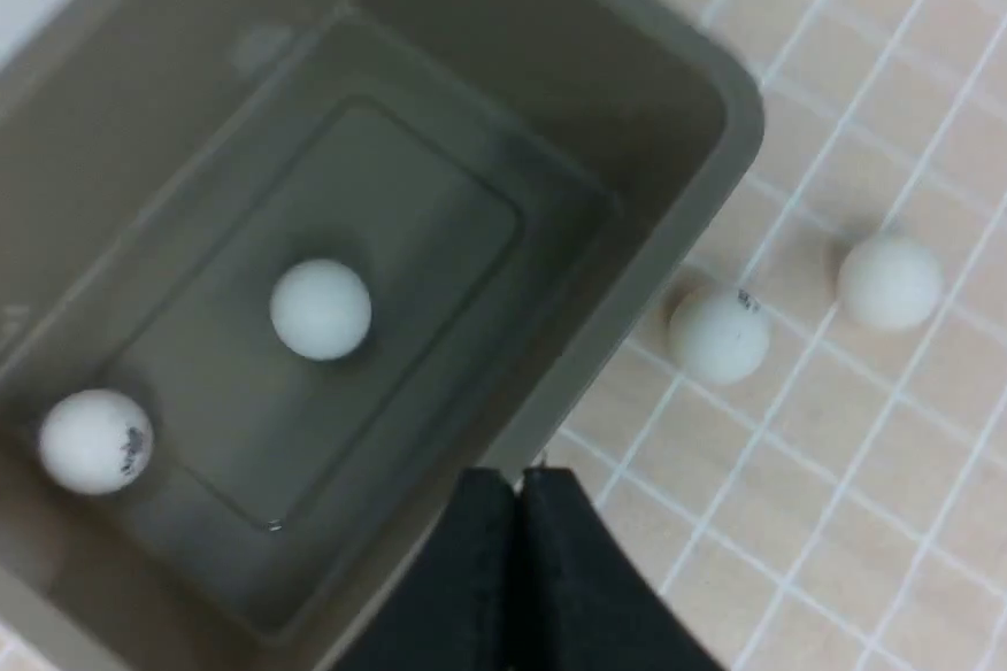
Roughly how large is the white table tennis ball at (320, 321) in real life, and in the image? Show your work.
True size ≈ 4.0 cm
Edges: (320, 259), (320, 360)
Size in the image = 360 − 259 = 101 px
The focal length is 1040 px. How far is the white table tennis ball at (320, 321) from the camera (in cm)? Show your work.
Depth = focal length × true size / size in the image = 1040 × 4.0 / 101 = 41.2 cm
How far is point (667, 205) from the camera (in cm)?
37.3
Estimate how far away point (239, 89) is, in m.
0.440
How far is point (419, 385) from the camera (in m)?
0.428
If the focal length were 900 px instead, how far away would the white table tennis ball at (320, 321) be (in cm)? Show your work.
Depth = focal length × true size / size in the image = 900 × 4.0 / 101 = 35.6 cm
